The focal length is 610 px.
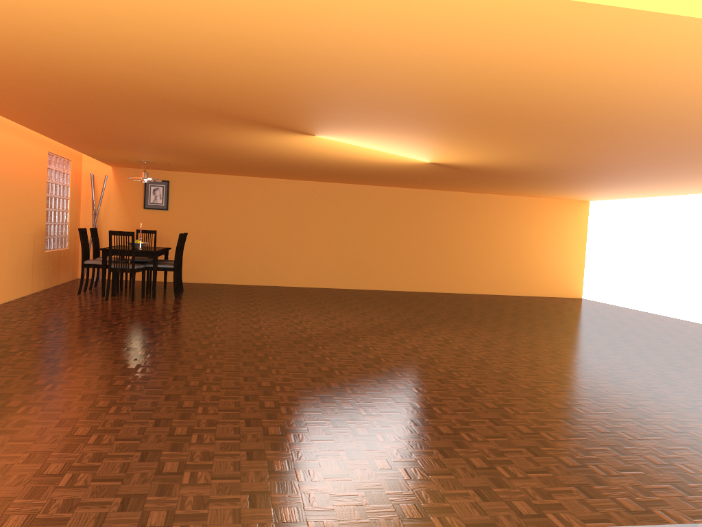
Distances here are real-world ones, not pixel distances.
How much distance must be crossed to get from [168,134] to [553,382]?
3.79 metres

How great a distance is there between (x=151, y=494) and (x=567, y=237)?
32.0 ft

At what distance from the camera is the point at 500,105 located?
137 inches

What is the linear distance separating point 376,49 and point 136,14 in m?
0.96

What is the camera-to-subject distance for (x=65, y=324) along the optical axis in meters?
5.29

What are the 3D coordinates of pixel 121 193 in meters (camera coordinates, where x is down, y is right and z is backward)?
(-1.07, -3.50, -9.27)

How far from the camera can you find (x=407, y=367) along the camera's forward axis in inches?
171

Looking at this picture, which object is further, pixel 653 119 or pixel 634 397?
pixel 634 397

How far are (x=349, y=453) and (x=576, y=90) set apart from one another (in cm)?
208

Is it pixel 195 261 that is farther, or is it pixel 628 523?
pixel 195 261

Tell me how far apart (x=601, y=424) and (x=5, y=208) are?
232 inches

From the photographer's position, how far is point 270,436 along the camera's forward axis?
2.75m

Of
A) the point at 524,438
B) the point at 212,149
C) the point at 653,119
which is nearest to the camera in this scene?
the point at 524,438

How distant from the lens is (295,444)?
2.67m

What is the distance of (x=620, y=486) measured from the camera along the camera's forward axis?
2.41 metres

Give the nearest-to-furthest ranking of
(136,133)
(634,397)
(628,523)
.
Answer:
(628,523) → (634,397) → (136,133)

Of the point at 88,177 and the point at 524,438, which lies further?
the point at 88,177

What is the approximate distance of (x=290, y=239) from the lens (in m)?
9.78

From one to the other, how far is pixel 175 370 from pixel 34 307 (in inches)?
120

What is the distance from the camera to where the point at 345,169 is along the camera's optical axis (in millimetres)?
7557

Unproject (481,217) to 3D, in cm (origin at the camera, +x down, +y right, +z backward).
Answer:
(-79, 222, -1035)

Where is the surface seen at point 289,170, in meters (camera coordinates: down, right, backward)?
(-1.25, -0.82, -8.17)

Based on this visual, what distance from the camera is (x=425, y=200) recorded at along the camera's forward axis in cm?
1015
